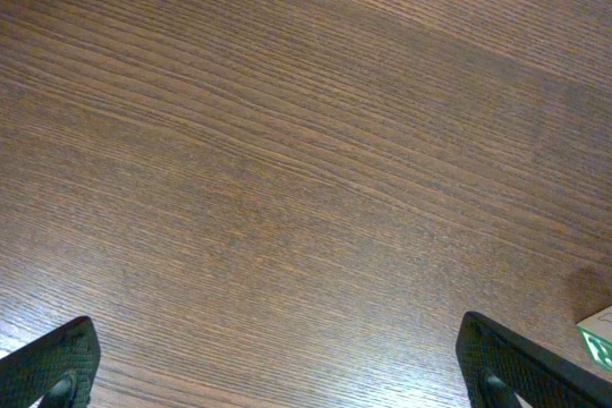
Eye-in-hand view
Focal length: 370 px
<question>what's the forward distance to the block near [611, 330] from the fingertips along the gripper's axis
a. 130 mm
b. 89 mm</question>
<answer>b. 89 mm</answer>
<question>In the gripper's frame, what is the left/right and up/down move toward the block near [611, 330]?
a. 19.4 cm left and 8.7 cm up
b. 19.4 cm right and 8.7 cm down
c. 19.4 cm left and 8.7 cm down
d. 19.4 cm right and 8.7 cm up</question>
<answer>b. 19.4 cm right and 8.7 cm down</answer>
